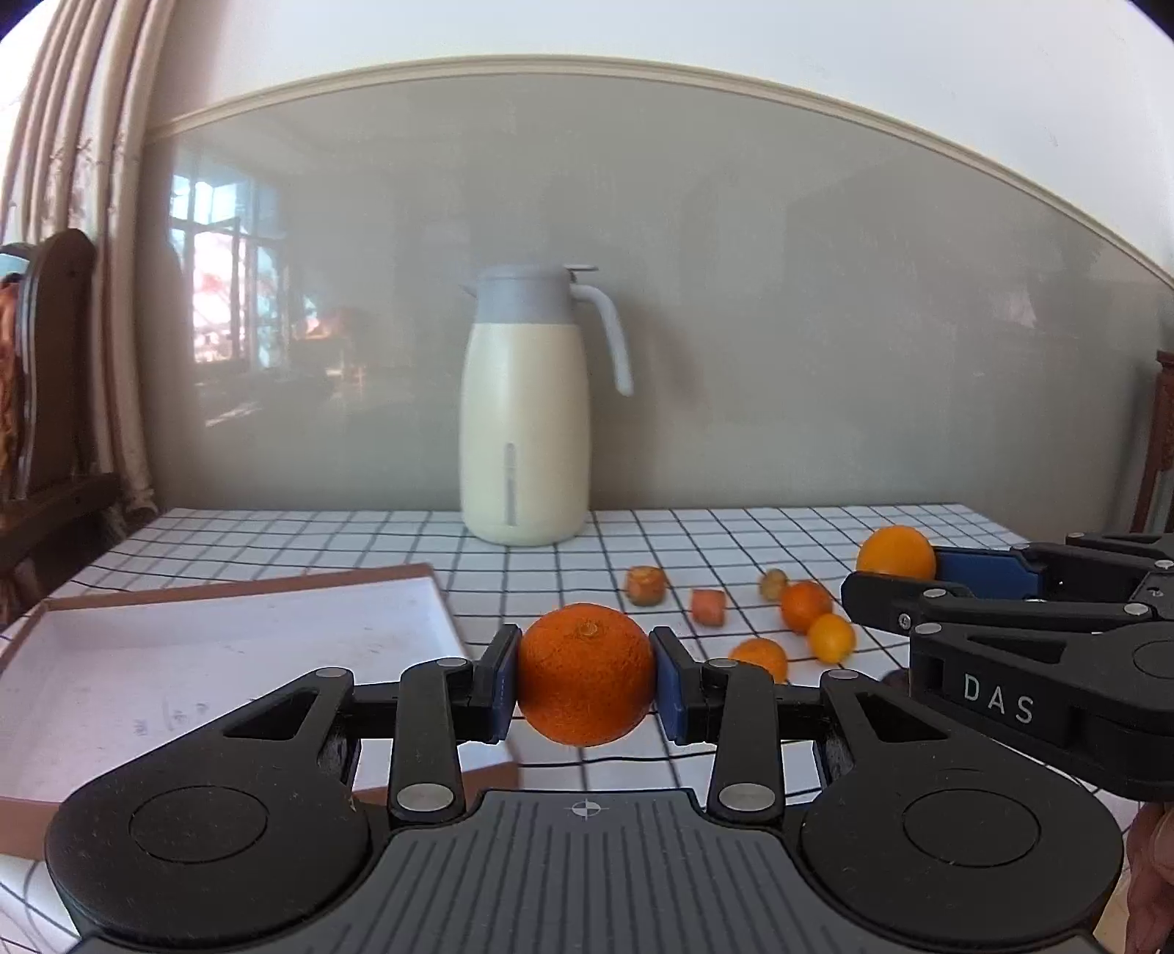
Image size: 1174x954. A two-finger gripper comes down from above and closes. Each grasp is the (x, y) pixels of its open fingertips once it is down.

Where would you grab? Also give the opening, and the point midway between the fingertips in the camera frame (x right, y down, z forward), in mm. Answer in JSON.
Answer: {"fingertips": [[676, 608], [740, 618]], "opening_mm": 52, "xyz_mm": [96, 83, 420]}

